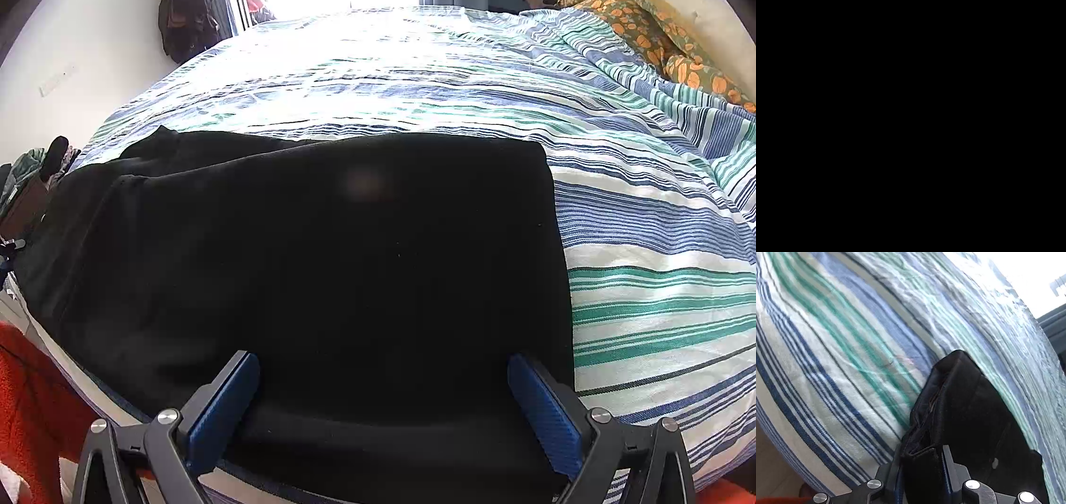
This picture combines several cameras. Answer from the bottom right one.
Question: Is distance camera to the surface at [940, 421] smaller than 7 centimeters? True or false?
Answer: False.

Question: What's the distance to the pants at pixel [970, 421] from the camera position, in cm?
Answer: 15.0 centimeters.

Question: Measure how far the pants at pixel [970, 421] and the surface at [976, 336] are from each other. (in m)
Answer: 0.240 meters.

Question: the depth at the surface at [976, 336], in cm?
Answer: 34.0 centimeters.

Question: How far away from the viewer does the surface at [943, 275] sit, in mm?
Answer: 398 millimeters.

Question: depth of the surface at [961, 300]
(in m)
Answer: 0.386 meters.

